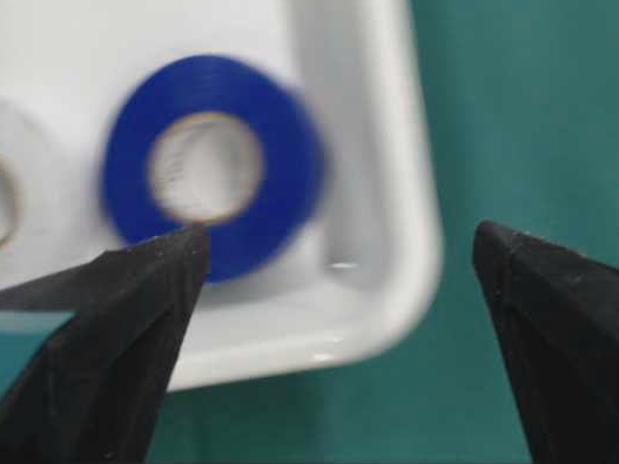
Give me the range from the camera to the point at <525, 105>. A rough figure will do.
0.24 m
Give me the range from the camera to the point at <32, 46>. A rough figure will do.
0.28 m
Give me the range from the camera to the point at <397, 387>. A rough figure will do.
0.25 m
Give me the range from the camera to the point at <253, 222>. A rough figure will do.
0.24 m
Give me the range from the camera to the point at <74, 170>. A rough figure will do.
0.27 m
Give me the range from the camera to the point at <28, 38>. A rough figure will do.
0.28 m
